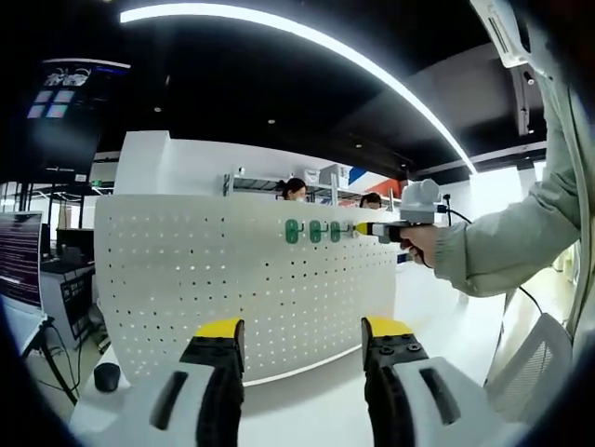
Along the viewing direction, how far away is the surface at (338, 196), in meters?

3.283

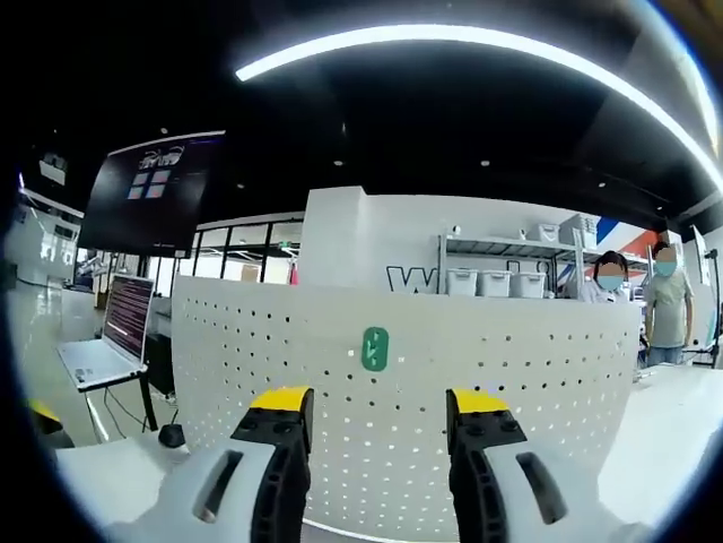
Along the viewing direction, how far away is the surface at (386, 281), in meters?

2.770

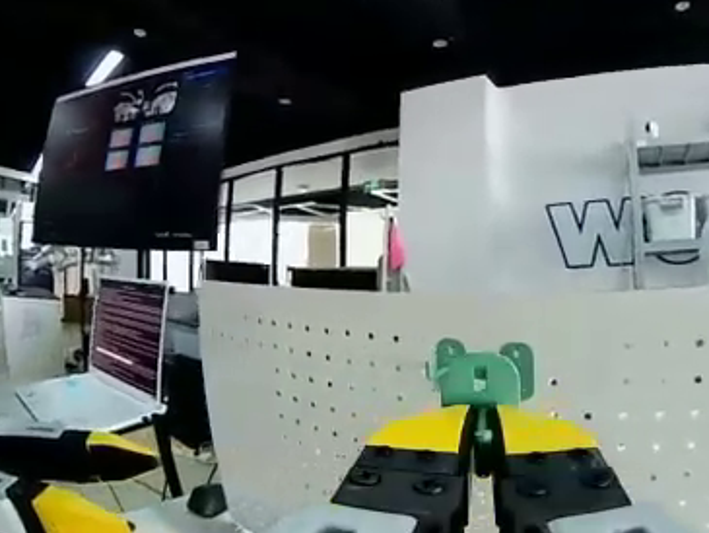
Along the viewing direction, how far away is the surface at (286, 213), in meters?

4.863

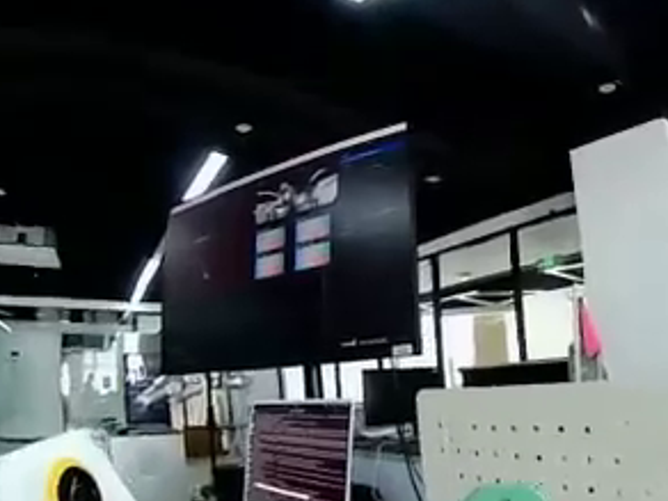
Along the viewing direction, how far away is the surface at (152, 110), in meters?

2.861

